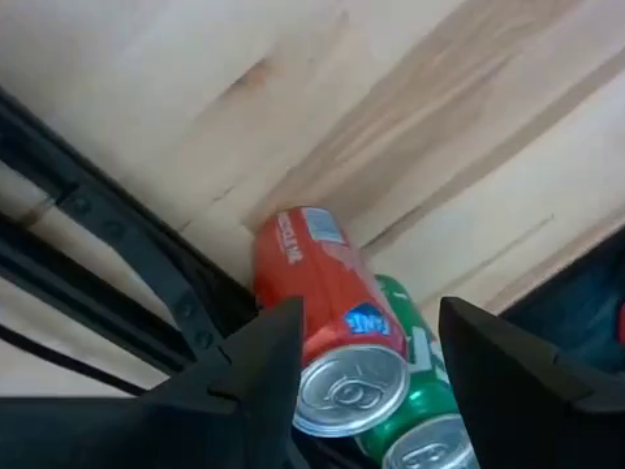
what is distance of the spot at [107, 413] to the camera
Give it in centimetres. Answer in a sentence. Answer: In this image, the depth of the spot at [107, 413] is roughly 4 cm.
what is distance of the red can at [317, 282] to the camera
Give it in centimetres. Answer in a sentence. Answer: Seen from the camera, the red can at [317, 282] lies at a depth of 20 cm.
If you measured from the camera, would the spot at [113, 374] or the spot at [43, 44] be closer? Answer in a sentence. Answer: Weighing the spot at [113, 374] against the spot at [43, 44] for camera distance, the nearer is the spot at [43, 44].
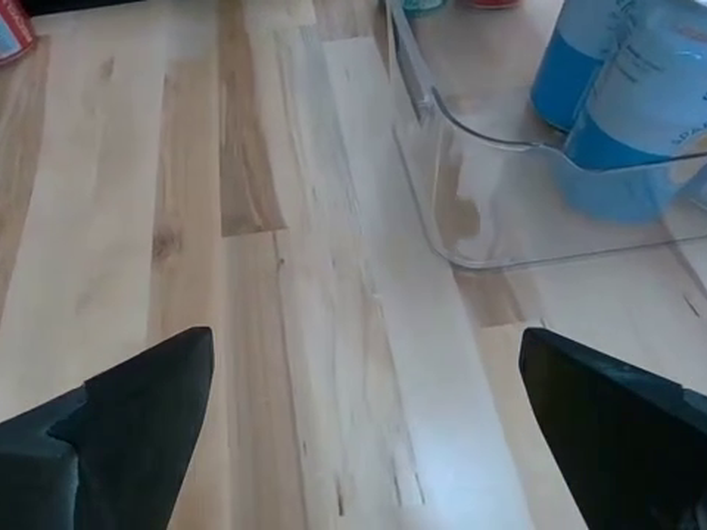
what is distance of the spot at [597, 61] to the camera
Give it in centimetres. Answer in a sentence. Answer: In this image, the depth of the spot at [597, 61] is roughly 28 cm.
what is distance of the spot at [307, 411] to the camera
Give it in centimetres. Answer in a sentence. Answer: Seen from the camera, the spot at [307, 411] lies at a depth of 24 cm.
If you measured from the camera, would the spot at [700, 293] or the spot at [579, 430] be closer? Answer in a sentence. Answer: Weighing the spot at [700, 293] against the spot at [579, 430] for camera distance, the nearer is the spot at [579, 430].
